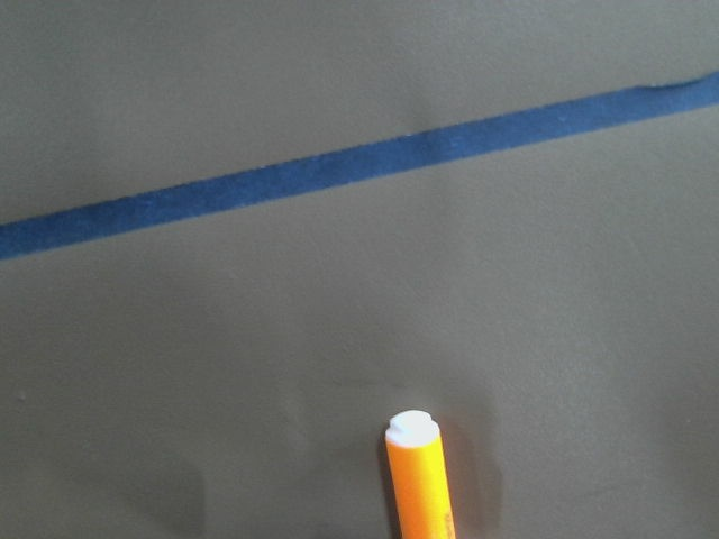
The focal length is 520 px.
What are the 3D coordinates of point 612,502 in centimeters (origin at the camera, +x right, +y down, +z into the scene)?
(8.0, 7.3, 16.4)

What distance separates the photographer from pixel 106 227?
0.153 meters

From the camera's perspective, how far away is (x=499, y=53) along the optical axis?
152mm

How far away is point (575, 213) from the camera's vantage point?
0.514 ft

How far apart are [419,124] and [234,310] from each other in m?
0.078

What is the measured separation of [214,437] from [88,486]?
4.1 centimetres

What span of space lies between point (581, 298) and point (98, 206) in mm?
146

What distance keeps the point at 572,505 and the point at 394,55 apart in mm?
148

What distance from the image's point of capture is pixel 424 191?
15.5 centimetres

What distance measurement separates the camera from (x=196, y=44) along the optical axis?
15.0 centimetres

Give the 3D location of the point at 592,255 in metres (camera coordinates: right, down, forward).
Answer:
(0.070, -0.005, 0.158)

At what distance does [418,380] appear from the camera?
6.28 inches

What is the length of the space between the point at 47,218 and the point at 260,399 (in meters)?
0.082

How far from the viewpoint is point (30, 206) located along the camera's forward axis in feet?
0.498

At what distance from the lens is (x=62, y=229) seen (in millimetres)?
153

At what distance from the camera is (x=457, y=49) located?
0.152m

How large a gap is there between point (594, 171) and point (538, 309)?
4.4 centimetres

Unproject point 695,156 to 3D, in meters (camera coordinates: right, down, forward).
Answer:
(0.101, -0.035, 0.156)
